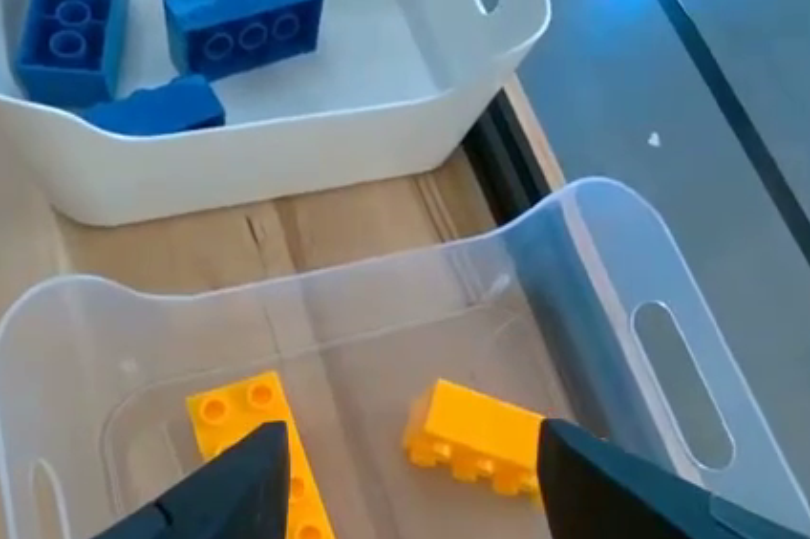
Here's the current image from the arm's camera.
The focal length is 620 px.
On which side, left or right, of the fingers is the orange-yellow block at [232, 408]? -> left
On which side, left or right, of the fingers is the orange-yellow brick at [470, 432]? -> right
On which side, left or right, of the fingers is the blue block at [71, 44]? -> left
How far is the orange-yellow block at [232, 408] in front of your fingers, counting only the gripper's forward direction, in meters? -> 0.09 meters
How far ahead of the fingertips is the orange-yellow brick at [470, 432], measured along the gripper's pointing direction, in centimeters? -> 9 centimeters
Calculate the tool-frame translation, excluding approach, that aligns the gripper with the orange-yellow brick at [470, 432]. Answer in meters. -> 0.03 meters right and 0.05 meters down
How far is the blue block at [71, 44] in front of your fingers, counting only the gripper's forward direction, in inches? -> 7 inches
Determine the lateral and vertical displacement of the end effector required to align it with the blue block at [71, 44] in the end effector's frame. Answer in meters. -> 0.13 meters left and 0.08 meters up
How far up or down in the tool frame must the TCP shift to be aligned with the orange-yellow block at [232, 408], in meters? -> 0.04 meters down
